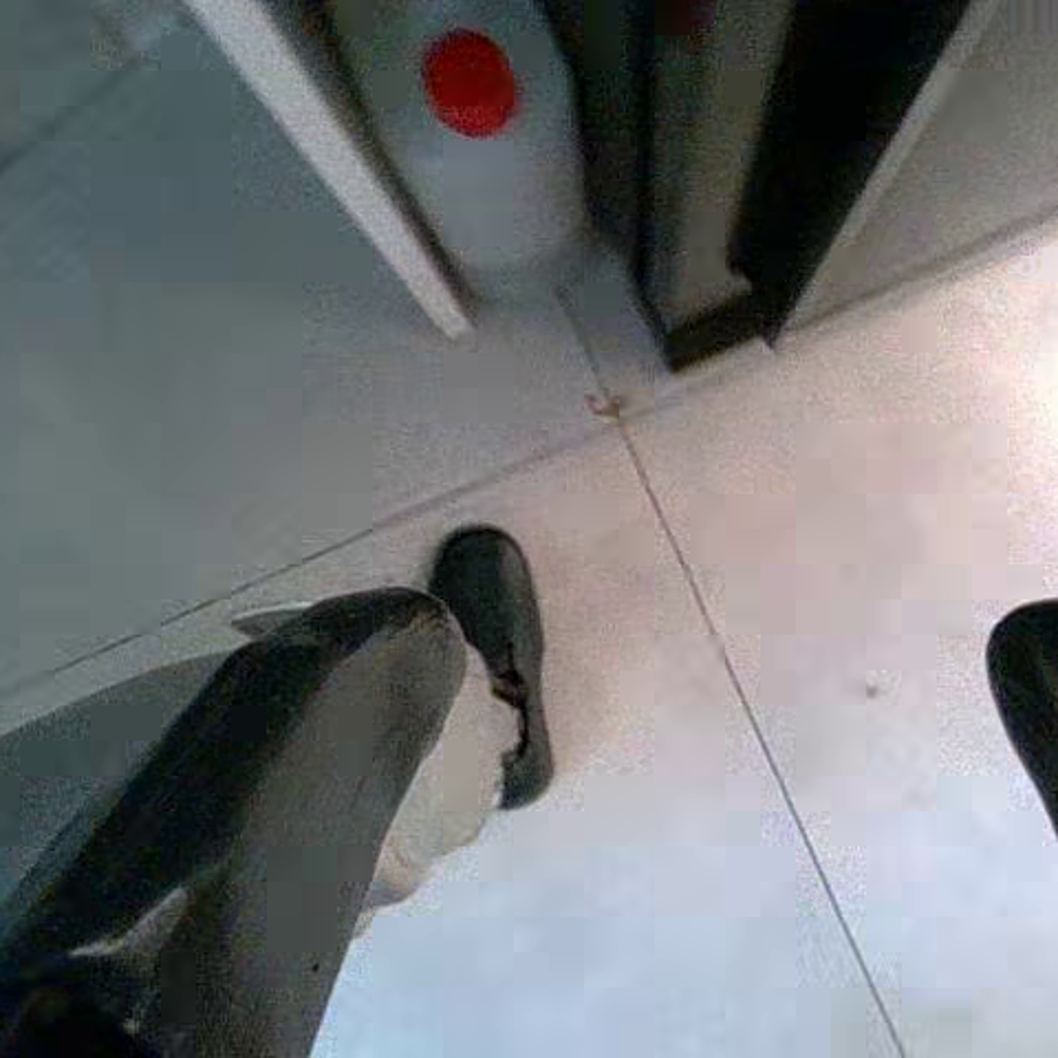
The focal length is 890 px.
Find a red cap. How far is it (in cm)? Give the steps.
Pixel: (479, 111)
Edges: (425, 97), (512, 72)
Apparent size = √((512 − 425)² + (97 − 72)²) = 91 px
True size ≈ 4.4 cm
Distance from the camera = focal length × true size ÷ apparent size = 890 × 4.4 ÷ 91 = 43.0 cm
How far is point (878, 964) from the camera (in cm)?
66.5
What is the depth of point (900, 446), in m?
0.670
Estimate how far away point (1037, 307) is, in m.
0.679
